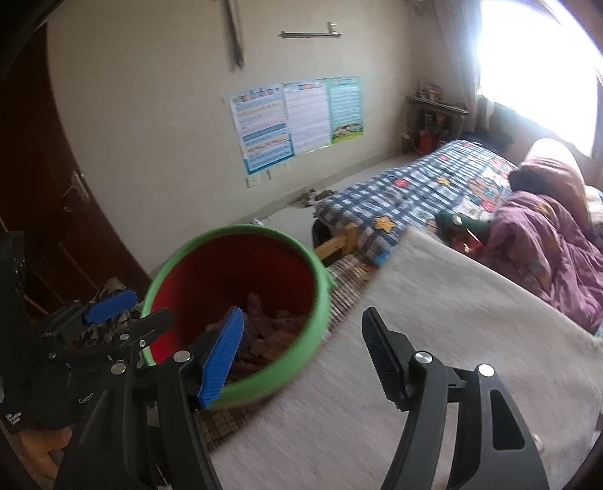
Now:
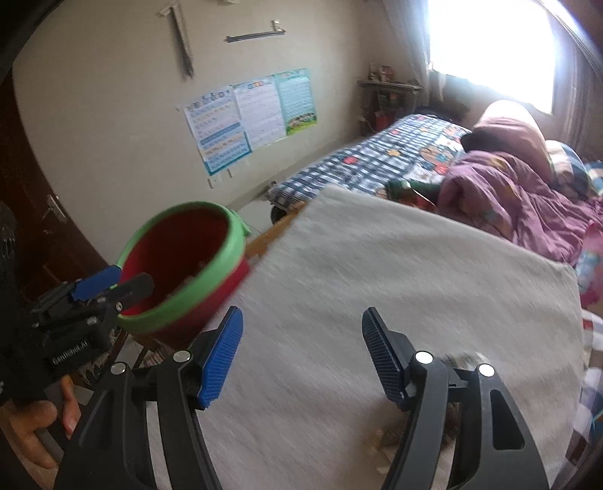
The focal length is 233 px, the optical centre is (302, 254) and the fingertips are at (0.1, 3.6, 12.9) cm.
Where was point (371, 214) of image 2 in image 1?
[460, 276]
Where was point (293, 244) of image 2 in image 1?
[381, 304]
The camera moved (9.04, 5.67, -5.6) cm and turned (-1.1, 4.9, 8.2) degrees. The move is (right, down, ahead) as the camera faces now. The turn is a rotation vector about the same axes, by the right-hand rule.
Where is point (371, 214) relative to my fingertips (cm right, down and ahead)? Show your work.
In image 1: (460, 276)
Lens distortion: too large to triangulate
Depth by eye ≈ 34.0 cm
Right of the camera ≈ 10.5 cm
Down from the camera ≈ -6.1 cm
Offset = (right, down, depth) − fingertips = (10.5, -6.1, 34.0) − (0.1, 3.6, 12.9) = (10.4, -9.7, 21.1) cm
Between the fingers? no
